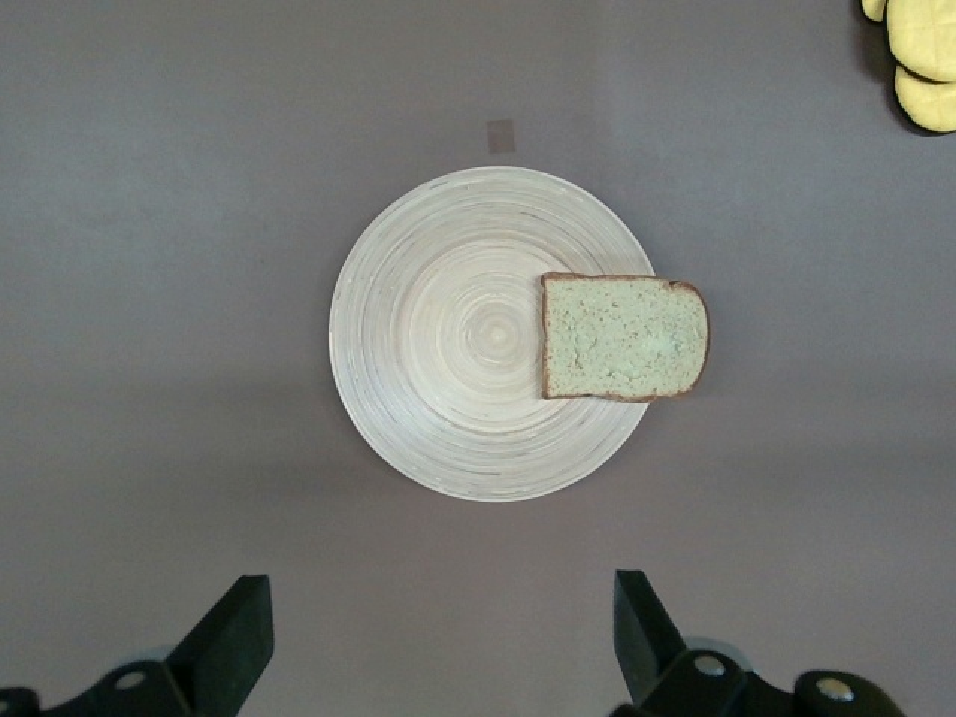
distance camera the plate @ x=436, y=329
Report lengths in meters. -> Maybe 0.549 meters.
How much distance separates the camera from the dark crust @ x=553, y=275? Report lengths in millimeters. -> Its depth is about 523 millimeters.
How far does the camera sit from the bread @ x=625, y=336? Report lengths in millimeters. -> It's roughly 506 millimeters from the lens.
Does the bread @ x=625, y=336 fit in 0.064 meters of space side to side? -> No
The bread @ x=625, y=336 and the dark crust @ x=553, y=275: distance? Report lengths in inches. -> Straight line: 3.3 inches.
